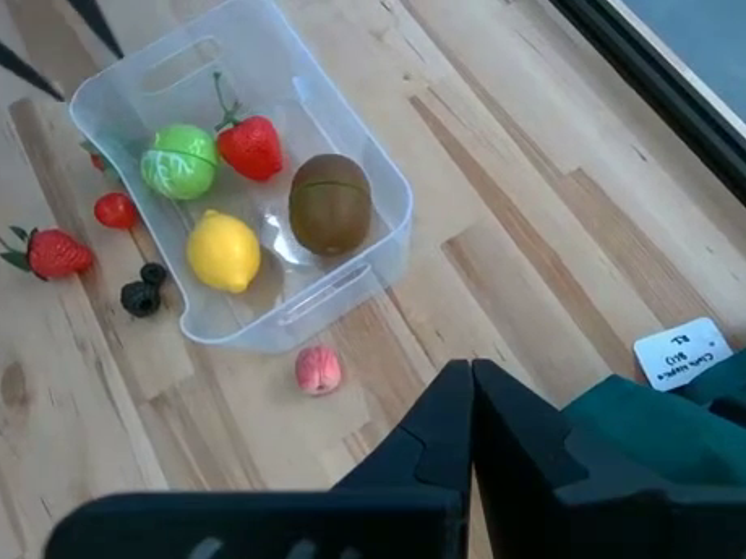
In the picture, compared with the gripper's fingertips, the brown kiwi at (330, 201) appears higher.
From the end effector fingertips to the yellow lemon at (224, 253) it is 26.6 cm.
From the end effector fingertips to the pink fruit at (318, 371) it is 23.2 cm.
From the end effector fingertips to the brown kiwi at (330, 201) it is 24.4 cm.
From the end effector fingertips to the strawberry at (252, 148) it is 30.6 cm.
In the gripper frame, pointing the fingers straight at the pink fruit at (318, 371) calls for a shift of 7.4 cm to the left and 10.5 cm down.
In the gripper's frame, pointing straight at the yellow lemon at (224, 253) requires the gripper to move down.
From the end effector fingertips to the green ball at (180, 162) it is 32.0 cm.
